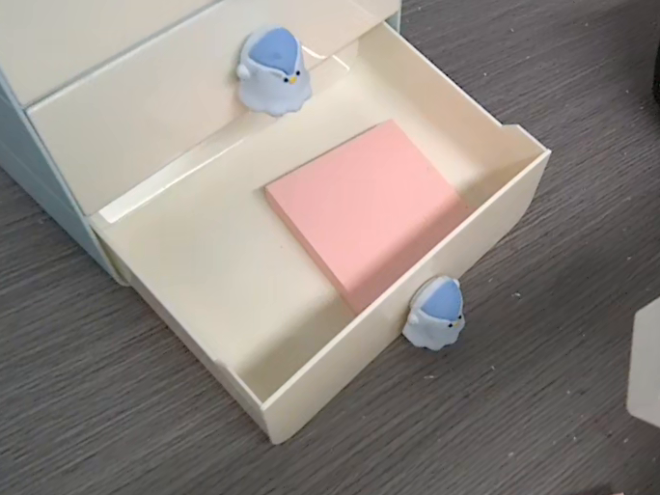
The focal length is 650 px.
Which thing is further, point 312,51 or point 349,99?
point 349,99

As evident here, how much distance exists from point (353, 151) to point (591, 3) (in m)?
0.218

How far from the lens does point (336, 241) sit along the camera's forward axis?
12.20 inches

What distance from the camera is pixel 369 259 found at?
305 millimetres

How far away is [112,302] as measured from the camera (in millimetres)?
317

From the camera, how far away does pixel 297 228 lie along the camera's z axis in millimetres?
313

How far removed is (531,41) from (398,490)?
10.98 inches

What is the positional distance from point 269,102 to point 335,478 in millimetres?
145

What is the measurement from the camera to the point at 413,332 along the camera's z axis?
11.24 inches

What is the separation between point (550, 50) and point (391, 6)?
140 mm

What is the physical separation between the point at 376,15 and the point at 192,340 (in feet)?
0.527

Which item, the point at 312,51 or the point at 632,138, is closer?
the point at 312,51

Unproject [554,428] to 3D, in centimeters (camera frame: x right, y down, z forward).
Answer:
(10.3, 7.7, 27.6)

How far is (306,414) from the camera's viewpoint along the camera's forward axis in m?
0.272

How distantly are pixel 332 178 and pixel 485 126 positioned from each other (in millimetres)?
78

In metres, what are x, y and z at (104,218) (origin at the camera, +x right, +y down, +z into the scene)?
(-0.086, -0.010, 0.292)

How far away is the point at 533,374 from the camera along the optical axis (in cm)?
29.0

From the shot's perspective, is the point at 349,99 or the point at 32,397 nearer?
the point at 32,397

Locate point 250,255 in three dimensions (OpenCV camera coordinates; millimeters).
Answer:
(-33, 4, 318)

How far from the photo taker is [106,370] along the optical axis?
0.300 meters

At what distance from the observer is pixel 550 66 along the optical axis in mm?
396
